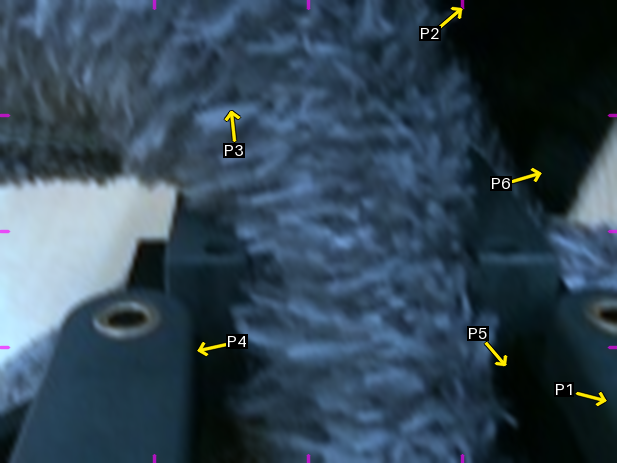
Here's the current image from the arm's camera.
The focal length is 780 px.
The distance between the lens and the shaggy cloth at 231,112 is 82 millimetres.
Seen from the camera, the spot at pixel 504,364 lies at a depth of 85 millimetres.
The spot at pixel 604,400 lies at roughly 67 millimetres from the camera.
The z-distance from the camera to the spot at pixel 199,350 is 79 millimetres.
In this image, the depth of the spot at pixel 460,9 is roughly 97 millimetres.
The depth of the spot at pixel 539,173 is 107 millimetres.
